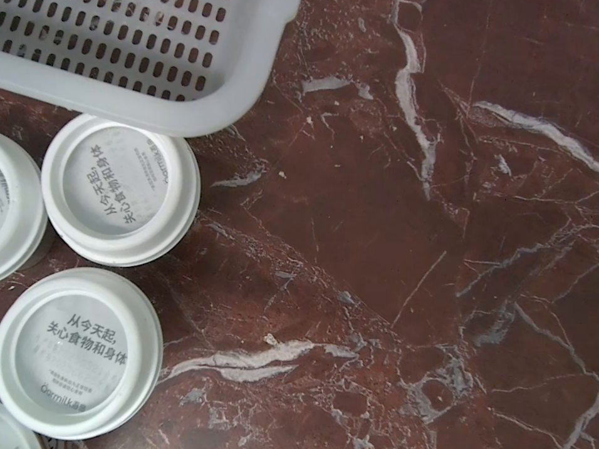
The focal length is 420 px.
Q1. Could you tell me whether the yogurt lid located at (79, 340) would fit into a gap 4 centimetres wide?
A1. no

